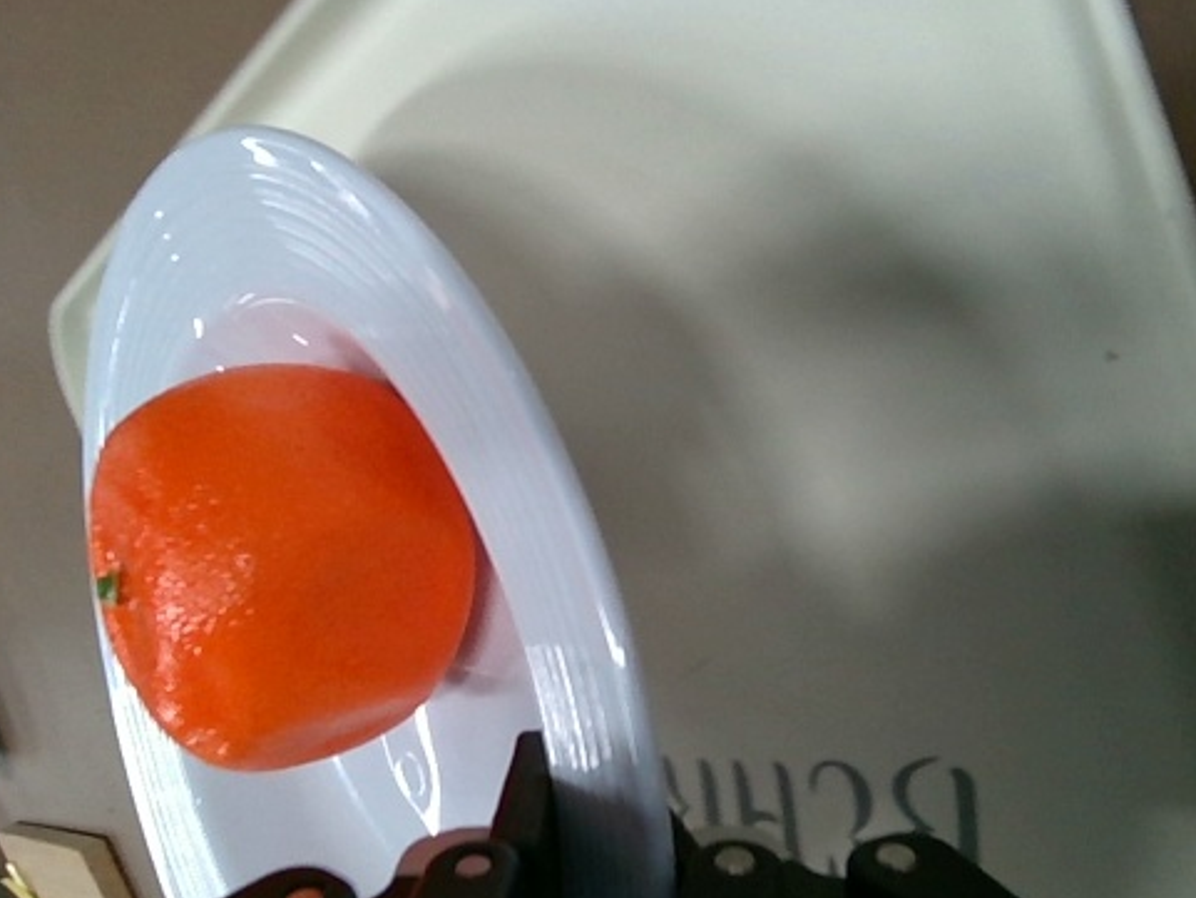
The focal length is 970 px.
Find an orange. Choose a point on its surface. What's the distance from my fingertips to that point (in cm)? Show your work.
Where the fingertips would meet: pixel (587, 782), depth ≈ 16.4 cm
Orange: pixel (282, 528), depth ≈ 16.1 cm
Forward = object depth − fingertip depth = 16.1 − 16.4 = -0.3 cm
Right of the fingertips ≈ -5.1 cm
Down from the fingertips ≈ -4.3 cm
Distance = √(forward² + right² + down²) = √((-0.3)² + (-5.1)² + (-4.3)²) = 6.7 cm
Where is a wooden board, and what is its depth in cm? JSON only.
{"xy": [73, 874], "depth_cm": 65.4}
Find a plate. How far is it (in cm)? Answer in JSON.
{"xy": [259, 247], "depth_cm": 18.2}
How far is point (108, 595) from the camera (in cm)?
16.6
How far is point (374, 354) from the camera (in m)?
0.15
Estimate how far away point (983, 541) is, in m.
0.15
